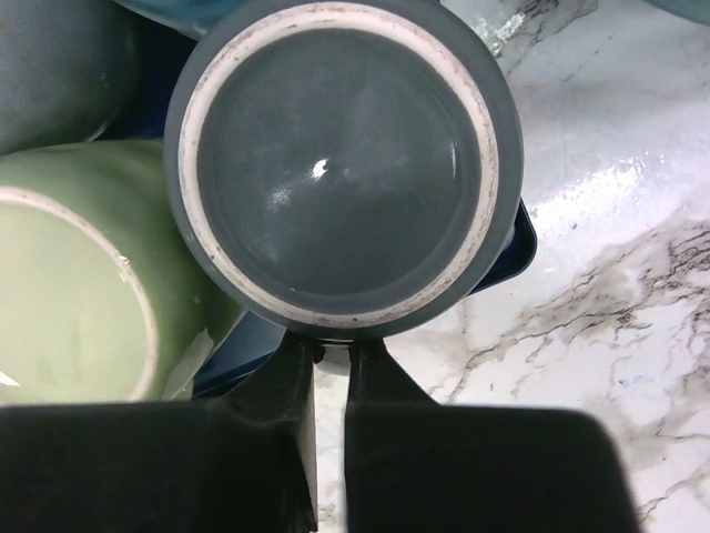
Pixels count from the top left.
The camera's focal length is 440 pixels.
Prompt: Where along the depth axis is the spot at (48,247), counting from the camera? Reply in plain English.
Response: I'd estimate 0.106 meters.

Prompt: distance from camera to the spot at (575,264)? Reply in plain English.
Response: Estimated at 0.185 meters.

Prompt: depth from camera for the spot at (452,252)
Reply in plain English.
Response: 0.102 meters or so.

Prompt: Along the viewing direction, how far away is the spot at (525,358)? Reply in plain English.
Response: The spot at (525,358) sits about 0.202 meters away.

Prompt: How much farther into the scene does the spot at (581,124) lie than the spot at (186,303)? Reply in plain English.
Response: The spot at (581,124) is 0.051 meters farther back.

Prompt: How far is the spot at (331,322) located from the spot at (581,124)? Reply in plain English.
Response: Somewhere around 0.131 meters.

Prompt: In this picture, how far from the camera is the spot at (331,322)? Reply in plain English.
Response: The camera is 0.108 meters from the spot at (331,322).

